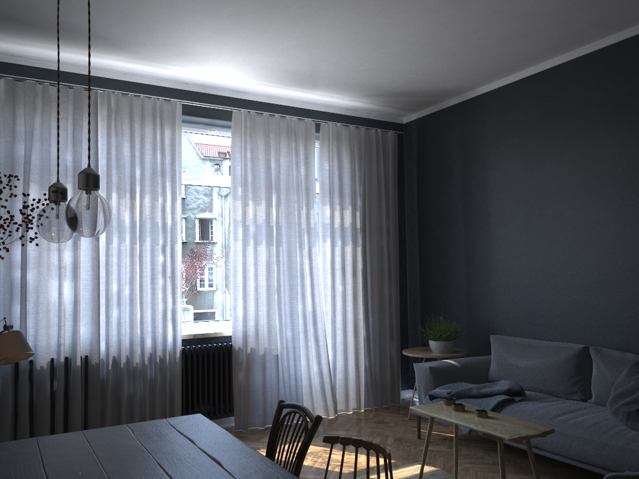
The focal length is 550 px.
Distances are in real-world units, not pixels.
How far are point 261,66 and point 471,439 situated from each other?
11.2ft

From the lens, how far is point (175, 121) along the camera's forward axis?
4529 mm

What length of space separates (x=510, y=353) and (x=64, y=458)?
11.1 ft

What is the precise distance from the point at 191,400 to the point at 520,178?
3.34m

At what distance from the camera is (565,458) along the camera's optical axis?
3.24 m

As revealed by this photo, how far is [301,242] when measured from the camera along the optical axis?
199 inches

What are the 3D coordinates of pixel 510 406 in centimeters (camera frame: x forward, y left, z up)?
(373, -129, -107)

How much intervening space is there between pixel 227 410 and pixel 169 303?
1.05 metres

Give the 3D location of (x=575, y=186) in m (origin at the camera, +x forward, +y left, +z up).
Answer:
(4.24, -1.96, 0.48)

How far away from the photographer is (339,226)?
17.5 ft

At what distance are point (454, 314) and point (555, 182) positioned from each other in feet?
5.26

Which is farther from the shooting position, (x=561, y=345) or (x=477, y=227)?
(x=477, y=227)

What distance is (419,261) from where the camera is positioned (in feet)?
19.0

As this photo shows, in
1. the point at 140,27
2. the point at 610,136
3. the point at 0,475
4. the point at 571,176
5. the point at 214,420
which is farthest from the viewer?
the point at 214,420

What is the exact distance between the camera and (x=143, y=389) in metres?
4.30

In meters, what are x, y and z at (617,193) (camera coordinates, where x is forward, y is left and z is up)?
(3.95, -2.13, 0.40)

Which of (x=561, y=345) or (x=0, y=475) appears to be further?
(x=561, y=345)

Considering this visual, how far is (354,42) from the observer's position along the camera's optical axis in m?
4.01

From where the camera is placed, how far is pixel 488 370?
4.56 meters

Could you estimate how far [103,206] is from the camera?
1.37 metres

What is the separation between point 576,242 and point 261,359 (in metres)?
2.73

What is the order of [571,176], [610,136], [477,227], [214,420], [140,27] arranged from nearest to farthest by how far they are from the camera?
[140,27] → [610,136] → [571,176] → [214,420] → [477,227]

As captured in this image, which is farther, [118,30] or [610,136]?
[610,136]
